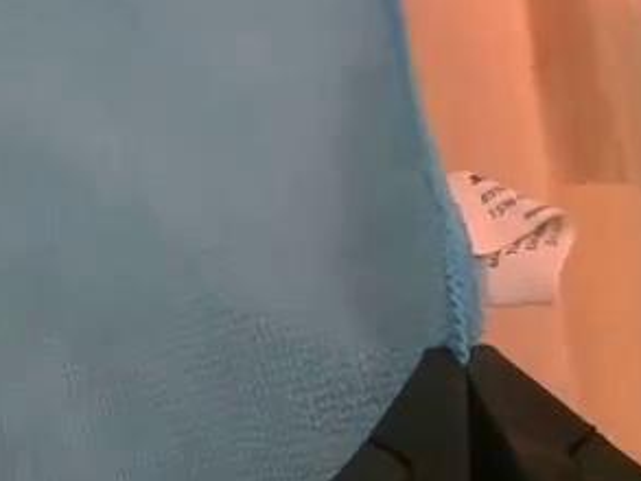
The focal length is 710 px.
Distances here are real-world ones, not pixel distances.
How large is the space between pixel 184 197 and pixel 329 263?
0.039 m

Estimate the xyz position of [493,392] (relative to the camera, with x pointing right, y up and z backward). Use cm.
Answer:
(2.1, -1.9, -8.5)

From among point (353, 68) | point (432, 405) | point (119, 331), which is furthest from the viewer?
point (353, 68)

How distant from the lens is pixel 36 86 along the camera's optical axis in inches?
6.83

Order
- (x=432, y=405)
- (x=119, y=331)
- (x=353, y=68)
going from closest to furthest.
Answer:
1. (x=432, y=405)
2. (x=119, y=331)
3. (x=353, y=68)

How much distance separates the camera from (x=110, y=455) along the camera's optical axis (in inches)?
6.27

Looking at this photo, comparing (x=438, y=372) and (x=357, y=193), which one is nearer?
(x=438, y=372)

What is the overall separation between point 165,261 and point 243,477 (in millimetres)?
54

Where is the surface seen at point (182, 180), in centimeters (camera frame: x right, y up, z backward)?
(-3.3, 1.5, -17.9)

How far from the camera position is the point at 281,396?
0.171 meters

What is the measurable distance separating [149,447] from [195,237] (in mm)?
50

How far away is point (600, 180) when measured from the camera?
22.1 centimetres

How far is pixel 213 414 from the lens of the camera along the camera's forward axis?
16.8 centimetres

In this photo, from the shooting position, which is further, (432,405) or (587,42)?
(587,42)

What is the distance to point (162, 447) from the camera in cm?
16.3

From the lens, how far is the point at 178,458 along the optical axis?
163 mm

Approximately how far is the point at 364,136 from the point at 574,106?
7.8cm

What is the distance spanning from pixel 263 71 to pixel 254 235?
0.045m

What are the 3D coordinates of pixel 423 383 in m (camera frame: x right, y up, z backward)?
(0.013, -0.018, -0.089)

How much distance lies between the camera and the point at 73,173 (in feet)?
0.562

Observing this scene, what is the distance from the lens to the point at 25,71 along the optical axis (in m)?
0.173

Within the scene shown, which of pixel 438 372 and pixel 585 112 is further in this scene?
pixel 585 112

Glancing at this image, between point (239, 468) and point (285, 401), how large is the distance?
0.061 feet
